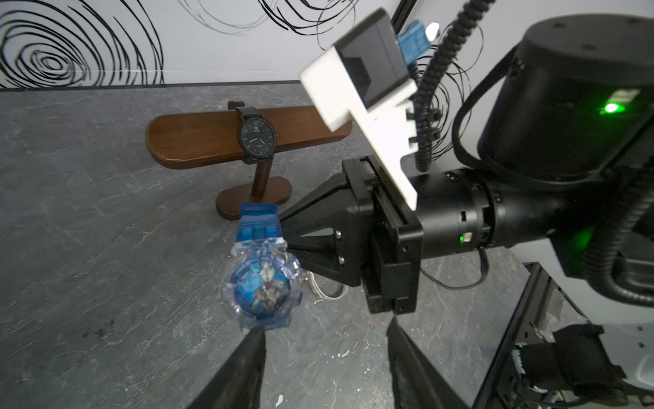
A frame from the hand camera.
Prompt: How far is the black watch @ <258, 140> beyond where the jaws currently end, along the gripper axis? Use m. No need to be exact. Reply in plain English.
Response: Only counting the approach direction, the black watch @ <258, 140> is forward of the fingertip plane by 0.18 m.

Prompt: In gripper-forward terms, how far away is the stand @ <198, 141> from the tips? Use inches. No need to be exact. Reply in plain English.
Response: The remaining forward travel before the fingers are even with the stand @ <198, 141> is 6 in.

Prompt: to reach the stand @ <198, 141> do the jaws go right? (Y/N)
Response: N.

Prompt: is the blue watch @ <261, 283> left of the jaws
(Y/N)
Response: Y.

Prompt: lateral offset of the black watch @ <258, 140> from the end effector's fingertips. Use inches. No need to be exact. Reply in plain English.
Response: Compared with the fingertips, the black watch @ <258, 140> sits off to the side by 3 in to the left.

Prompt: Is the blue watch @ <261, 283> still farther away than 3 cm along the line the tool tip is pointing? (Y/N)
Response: N.

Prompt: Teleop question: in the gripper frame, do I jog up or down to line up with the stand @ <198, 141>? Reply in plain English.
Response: To aim directly at the stand @ <198, 141>, the end effector must shift, in its own frame, up.

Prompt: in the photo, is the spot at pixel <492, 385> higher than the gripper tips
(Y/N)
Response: N.

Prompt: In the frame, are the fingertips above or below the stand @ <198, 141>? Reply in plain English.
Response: In the frame, the fingertips are below the stand @ <198, 141>.

